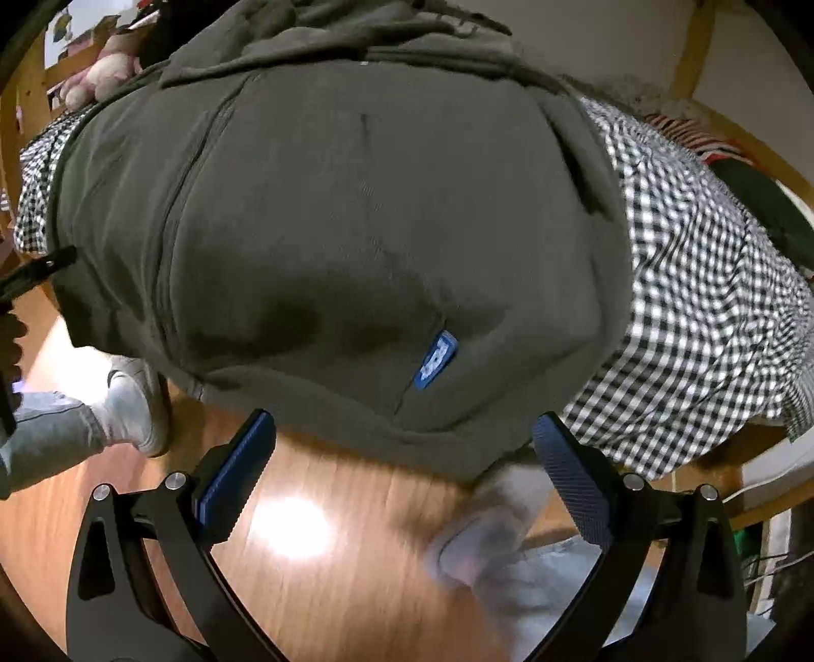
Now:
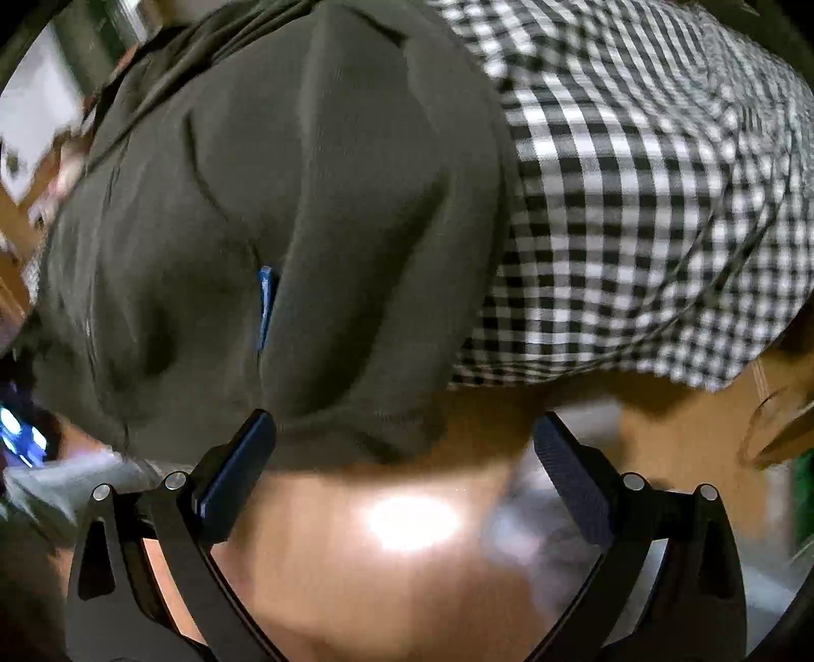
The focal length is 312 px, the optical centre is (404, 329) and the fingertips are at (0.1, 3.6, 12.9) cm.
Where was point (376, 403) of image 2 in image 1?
[472, 436]
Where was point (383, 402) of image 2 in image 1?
[476, 436]
